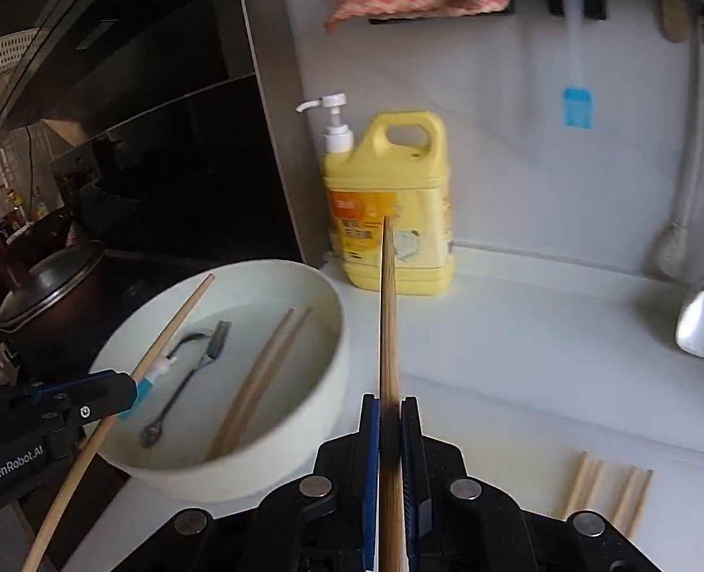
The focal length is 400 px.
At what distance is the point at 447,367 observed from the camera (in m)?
0.37

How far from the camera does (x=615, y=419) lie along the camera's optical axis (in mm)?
274

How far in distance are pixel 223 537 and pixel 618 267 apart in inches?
18.85

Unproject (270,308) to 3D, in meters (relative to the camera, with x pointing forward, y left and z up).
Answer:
(0.468, 0.098, -0.026)

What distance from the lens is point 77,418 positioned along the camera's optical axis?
12.6 centimetres

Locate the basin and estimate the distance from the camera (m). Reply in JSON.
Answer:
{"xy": [321, 396], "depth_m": 0.281}

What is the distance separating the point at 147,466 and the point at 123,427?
0.235 feet

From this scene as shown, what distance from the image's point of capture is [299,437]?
274 millimetres

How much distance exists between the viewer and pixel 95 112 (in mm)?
603

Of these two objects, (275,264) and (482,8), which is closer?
(482,8)

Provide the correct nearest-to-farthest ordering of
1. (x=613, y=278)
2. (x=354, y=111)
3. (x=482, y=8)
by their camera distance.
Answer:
1. (x=482, y=8)
2. (x=613, y=278)
3. (x=354, y=111)

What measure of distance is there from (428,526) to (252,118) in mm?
474

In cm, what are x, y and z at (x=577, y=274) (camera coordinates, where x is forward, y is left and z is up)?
(41.7, -26.7, 1.9)

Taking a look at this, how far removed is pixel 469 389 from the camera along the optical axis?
343 mm

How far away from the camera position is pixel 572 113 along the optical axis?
0.943 ft

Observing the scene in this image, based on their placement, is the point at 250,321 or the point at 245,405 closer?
the point at 245,405

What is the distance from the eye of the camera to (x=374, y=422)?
100mm

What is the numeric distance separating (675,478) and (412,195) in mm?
362
